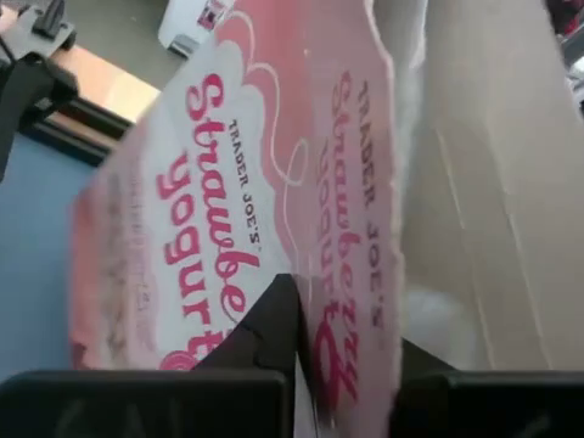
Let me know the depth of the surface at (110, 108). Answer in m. 0.461
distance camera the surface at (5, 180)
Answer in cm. 34.0
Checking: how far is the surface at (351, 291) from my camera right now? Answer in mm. 63
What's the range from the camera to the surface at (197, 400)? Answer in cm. 3.4
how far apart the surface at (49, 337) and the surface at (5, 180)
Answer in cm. 15.7
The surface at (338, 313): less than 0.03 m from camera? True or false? false
